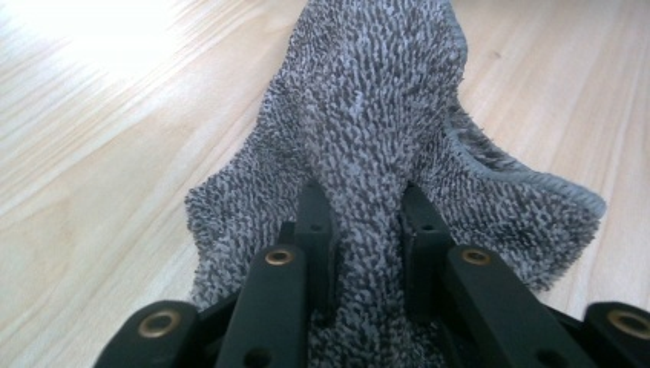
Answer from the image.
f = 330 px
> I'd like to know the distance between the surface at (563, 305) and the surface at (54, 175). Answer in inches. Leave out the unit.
7.3
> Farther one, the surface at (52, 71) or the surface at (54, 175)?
surface at (52, 71)
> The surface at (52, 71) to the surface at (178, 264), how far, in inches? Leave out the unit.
4.4
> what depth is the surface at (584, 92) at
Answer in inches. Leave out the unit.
6.2
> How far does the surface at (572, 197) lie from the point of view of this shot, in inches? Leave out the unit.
3.6
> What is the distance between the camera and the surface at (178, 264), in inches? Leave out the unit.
4.6
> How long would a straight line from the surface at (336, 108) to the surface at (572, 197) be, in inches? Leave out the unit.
2.8
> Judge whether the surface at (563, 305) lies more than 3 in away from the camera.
yes
